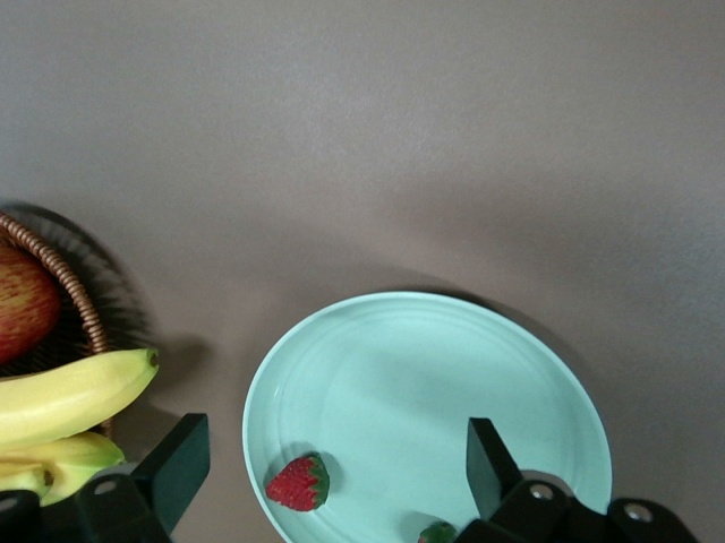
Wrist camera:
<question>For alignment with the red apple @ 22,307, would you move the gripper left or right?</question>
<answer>That's left.</answer>
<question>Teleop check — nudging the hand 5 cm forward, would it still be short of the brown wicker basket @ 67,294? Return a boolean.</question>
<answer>True</answer>
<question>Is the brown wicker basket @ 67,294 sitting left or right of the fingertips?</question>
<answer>Easy: left.</answer>
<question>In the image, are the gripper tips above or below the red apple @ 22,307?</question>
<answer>In the image, the gripper tips are below the red apple @ 22,307.</answer>
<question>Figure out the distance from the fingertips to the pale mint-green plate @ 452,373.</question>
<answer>Roughly 9.6 cm.</answer>
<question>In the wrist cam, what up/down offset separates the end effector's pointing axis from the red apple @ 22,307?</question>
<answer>About 3.8 cm up.</answer>
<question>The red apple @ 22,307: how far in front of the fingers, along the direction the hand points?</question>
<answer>The red apple @ 22,307 is 8.2 cm ahead.</answer>
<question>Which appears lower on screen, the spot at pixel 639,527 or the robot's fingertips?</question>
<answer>In the frame, the spot at pixel 639,527 appears lower than the robot's fingertips.</answer>
